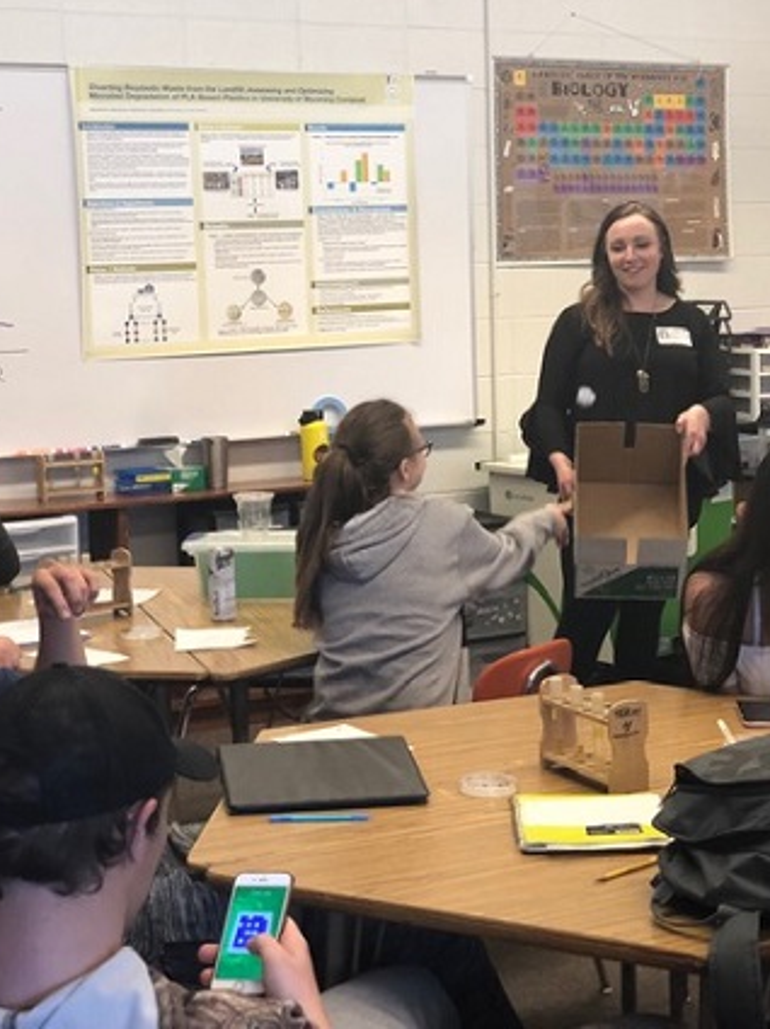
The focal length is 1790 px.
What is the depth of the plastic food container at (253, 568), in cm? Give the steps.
Edges: (181, 549), (295, 547)
True span parallel to the image plane ≈ 27.8 cm
Span in the image = √((295 − 181)² + (549 − 547)²) = 114 px
Depth = focal length × true span / span in the image = 1790 × 27.8 / 114 = 436.5 cm
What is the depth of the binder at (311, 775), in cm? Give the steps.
Edges: (221, 779), (420, 769)
True span parallel to the image plane ≈ 31.5 cm
Span in the image = √((420 − 221)² + (779 − 769)²) = 199 px
Depth = focal length × true span / span in the image = 1790 × 31.5 / 199 = 283.3 cm
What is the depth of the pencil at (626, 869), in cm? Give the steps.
Edges: (596, 881), (657, 860)
True span parallel to the image plane ≈ 8.8 cm
Span in the image = √((657 − 596)² + (881 − 860)²) = 65 px
Depth = focal length × true span / span in the image = 1790 × 8.8 / 65 = 242.3 cm
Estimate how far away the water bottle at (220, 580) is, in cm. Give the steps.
Edges: (220, 546), (223, 622)
True span parallel to the image plane ≈ 17.6 cm
Span in the image = √((223 − 220)² + (622 − 546)²) = 76 px
Depth = focal length × true span / span in the image = 1790 × 17.6 / 76 = 414.5 cm
